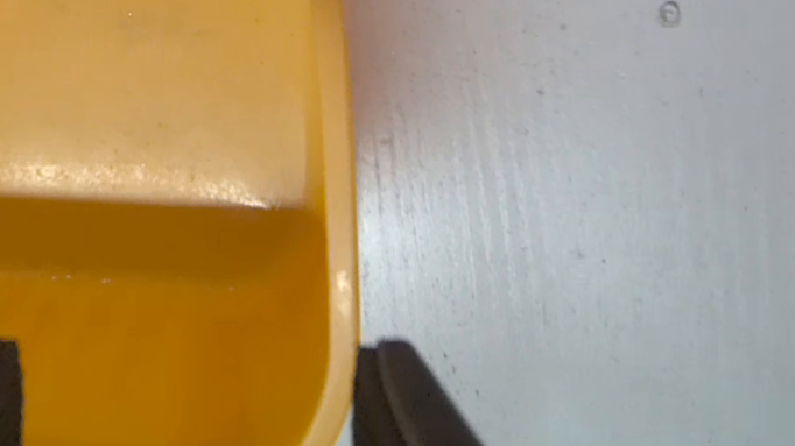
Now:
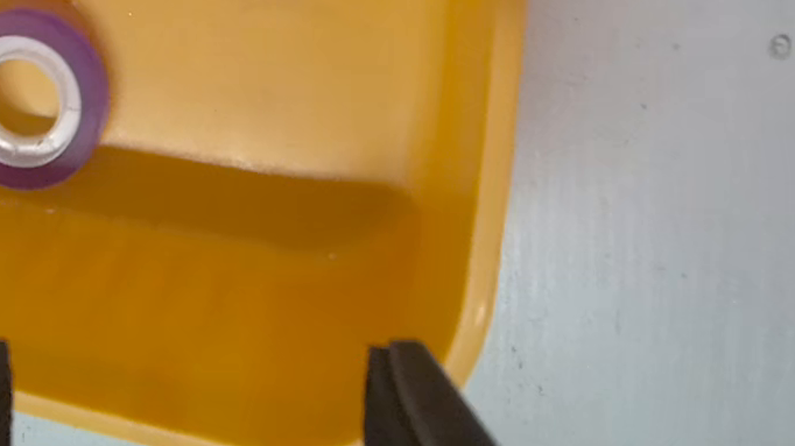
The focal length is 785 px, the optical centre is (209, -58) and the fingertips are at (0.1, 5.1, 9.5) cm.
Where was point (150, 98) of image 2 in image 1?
[50, 145]
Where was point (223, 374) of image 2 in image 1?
[143, 429]
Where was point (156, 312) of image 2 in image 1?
[76, 368]
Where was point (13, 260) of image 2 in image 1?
out of view
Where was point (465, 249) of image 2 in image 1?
[327, 267]
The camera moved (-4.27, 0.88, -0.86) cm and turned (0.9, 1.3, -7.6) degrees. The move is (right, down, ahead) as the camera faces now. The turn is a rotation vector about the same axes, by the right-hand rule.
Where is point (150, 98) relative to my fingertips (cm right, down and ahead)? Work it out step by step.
In image 1: (50, 145)
Lens distortion: small
With the camera's turn undone = (50, 145) rotated by (-0.9, -1.3, 7.6) degrees = (4, 135)
Shift in x = 4 - 150 = -146 px
Pixels from centre = 4 - 209 = -205 px
Depth = (focal length * move right - pixels from centre * move ahead) / shift = (785 * (-4.27) - (-205) * (-0.86)) / (-146) = (-3351.95 - 176.3) / (-146) = -3528.25 / (-146) = 24.2 cm
Right of the camera ≈ -1.8 cm
Down from the camera ≈ 4.5 cm
From the fingertips = (right, down, depth) - fingertips = (-1.8, 4.5, 24.2) - (0.1, 5.1, 9.5) = (-1.9, -0.6, 14.7) cm
If I closed now, would that point be between the fingertips? no
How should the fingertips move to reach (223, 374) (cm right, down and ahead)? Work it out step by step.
In image 1: (143, 429)
Lens distortion: small
With the camera's turn undone = (143, 429) rotated by (-0.9, -1.3, 7.6) degrees = (59, 433)
Shift in x = 59 - 223 = -164 px
Pixels from centre = 59 - 209 = -150 px
Depth = (focal length * move right - pixels from centre * move ahead) / shift = (785 * (-4.27) - (-150) * (-0.86)) / (-164) = (-3351.95 - 129) / (-164) = -3480.95 / (-164) = 21.2 cm
Right of the camera ≈ 0.4 cm
Down from the camera ≈ 10.9 cm
From the fingertips = (right, down, depth) - fingertips = (0.4, 10.9, 21.2) - (0.1, 5.1, 9.5) = (0.3, 5.8, 11.7) cm
If I closed now, would that point be between the fingertips? no
